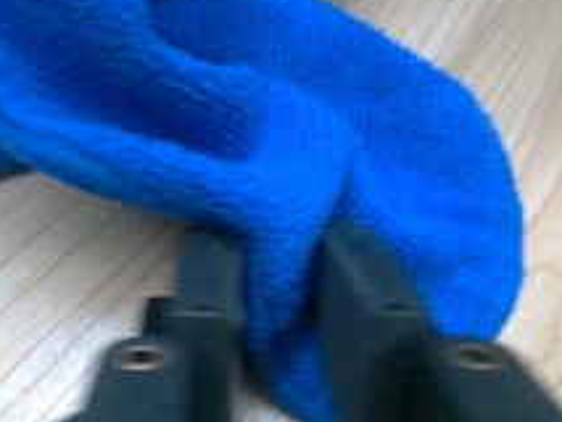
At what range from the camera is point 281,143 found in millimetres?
93

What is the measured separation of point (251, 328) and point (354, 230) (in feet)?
0.07

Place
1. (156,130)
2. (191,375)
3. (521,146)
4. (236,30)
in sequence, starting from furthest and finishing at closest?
(521,146)
(236,30)
(156,130)
(191,375)

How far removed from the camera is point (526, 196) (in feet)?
0.46

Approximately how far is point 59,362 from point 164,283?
1.00 inches

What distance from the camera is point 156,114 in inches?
3.46

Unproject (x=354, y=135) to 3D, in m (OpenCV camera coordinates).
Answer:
(0.013, -0.013, 0.105)

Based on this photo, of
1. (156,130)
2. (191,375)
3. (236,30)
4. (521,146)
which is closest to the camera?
(191,375)

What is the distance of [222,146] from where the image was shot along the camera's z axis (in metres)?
0.09

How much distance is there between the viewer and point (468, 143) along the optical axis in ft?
0.35

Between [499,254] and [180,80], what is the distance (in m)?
0.06

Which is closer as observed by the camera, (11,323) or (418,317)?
(418,317)

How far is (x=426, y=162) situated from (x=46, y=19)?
68 millimetres

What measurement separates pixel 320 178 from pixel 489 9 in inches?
4.51

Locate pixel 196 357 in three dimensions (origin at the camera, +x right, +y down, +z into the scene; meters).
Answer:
(-0.010, 0.018, 0.069)

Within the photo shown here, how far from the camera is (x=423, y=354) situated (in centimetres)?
7.2

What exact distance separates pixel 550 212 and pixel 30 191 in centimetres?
11.7

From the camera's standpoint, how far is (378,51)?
0.362 ft

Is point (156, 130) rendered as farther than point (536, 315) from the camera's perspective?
No

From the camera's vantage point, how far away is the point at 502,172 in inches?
4.18

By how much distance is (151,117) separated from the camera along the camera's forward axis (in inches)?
3.46

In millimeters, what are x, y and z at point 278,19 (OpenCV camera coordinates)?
(-1, -36, 111)

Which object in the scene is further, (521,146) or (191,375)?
(521,146)
